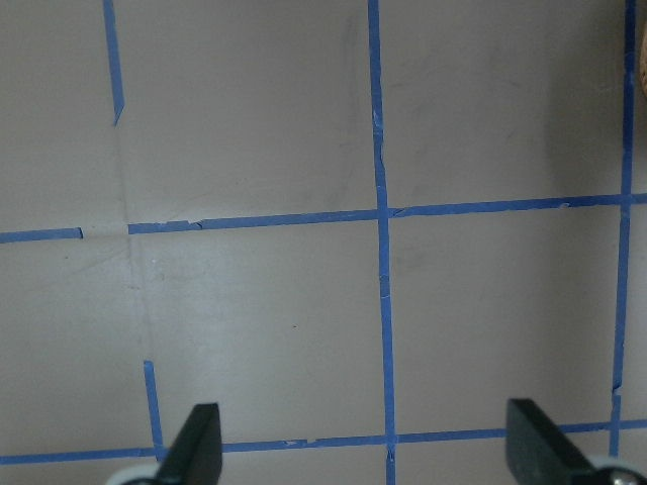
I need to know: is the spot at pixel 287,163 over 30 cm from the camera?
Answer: yes
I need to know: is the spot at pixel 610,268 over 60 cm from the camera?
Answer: no
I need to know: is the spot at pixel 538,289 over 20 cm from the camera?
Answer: yes
